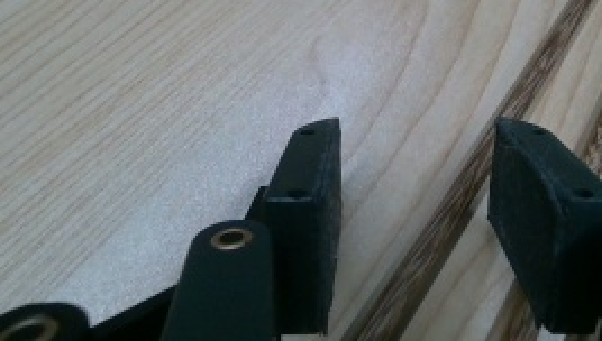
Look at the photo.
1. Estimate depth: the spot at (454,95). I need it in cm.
About 12.1 cm
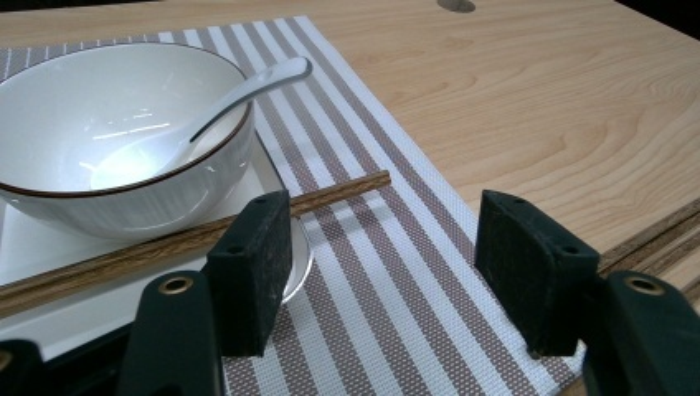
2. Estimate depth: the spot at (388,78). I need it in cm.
About 32.3 cm
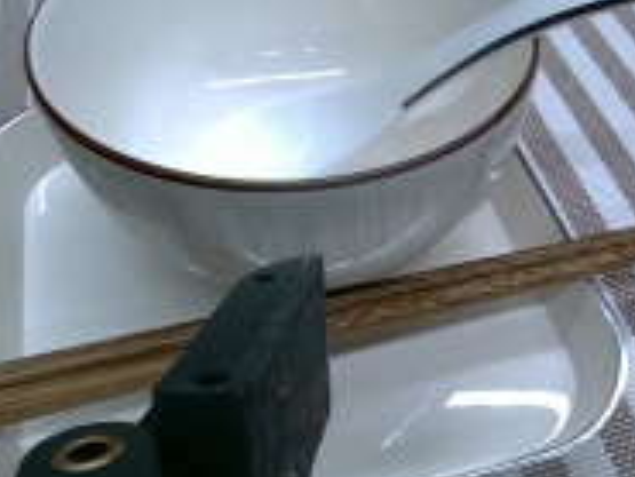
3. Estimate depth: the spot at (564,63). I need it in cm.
About 27.9 cm
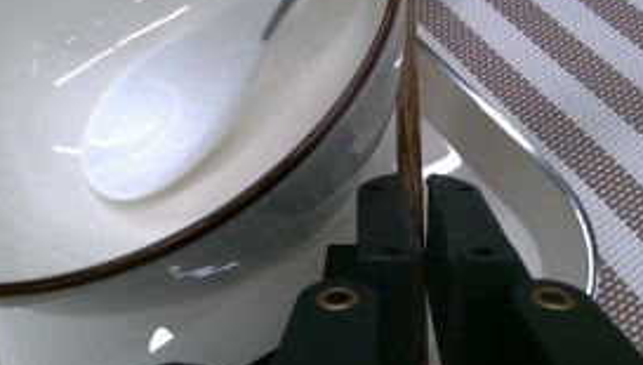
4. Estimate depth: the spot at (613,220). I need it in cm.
About 12.9 cm
